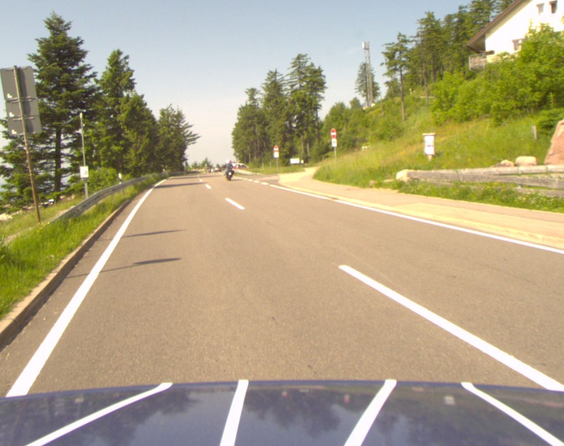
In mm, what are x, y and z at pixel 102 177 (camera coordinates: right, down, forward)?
(-13928, -3464, 32192)

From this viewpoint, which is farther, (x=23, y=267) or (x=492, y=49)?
(x=492, y=49)

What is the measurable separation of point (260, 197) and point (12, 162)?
15379 millimetres

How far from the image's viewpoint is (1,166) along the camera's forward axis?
23.4 metres

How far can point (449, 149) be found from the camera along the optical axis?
20.7 m

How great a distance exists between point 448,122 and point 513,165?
50.1ft

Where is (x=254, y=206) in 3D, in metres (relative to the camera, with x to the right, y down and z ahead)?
(-1.03, -0.61, 15.20)

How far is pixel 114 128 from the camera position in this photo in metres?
44.8

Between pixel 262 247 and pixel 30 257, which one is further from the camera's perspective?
pixel 262 247

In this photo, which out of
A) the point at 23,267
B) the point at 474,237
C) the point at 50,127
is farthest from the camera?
the point at 50,127

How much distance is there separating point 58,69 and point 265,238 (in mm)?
21203

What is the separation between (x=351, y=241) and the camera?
8.78 metres

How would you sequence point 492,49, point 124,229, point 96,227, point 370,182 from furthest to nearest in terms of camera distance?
1. point 492,49
2. point 370,182
3. point 124,229
4. point 96,227

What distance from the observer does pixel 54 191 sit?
2629 centimetres

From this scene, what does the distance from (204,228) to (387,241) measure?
4.49 meters

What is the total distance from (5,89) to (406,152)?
23093 millimetres

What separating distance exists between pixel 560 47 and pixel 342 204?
46.4 feet

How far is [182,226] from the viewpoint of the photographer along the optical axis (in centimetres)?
1145

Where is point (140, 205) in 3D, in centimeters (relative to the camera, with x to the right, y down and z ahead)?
(-590, -73, 1747)

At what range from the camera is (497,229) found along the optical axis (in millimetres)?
9134

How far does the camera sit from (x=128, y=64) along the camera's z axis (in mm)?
45580

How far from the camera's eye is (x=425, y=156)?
70.2 feet

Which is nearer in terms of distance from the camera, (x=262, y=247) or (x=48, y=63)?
(x=262, y=247)
